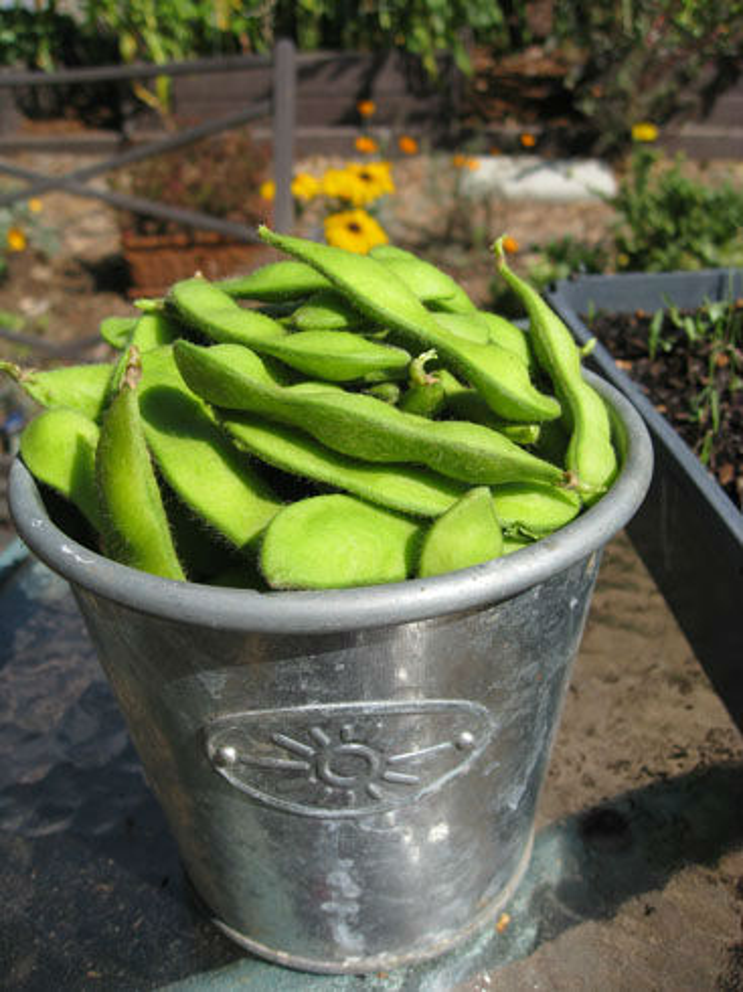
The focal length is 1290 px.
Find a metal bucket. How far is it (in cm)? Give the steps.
Location: (351, 731)
Endpoints: (144, 762), (557, 701)
Apparent span = √((557 − 144)² + (762 − 701)²) = 417 px
True span ≈ 8.3 cm
Depth = focal length × true span ÷ apparent span = 1290 × 8.3 ÷ 417 = 25.7 cm
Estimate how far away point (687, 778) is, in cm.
34.9
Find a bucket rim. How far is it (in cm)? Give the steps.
Location: (343, 602)
Endpoints: (63, 577), (634, 511)
Apparent span = √((634 − 63)² + (577 − 511)²) = 575 px
True span ≈ 10.2 cm
Depth = focal length × true span ÷ apparent span = 1290 × 10.2 ÷ 575 = 22.9 cm
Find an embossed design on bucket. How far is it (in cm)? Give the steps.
Location: (349, 754)
Endpoints: (211, 762), (486, 744)
Apparent span = √((486 − 211)² + (762 − 744)²) = 276 px
True span ≈ 5.4 cm
Depth = focal length × true span ÷ apparent span = 1290 × 5.4 ÷ 276 = 25.2 cm
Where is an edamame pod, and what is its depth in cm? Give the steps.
Location: (361, 422)
Endpoints: (179, 365), (559, 478)
Apparent span = √((559 − 179)² + (478 − 365)²) = 396 px
True span ≈ 7.5 cm
Depth = focal length × true span ÷ apparent span = 1290 × 7.5 ÷ 396 = 24.4 cm
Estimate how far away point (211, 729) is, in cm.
25.0
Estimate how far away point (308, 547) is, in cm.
23.5
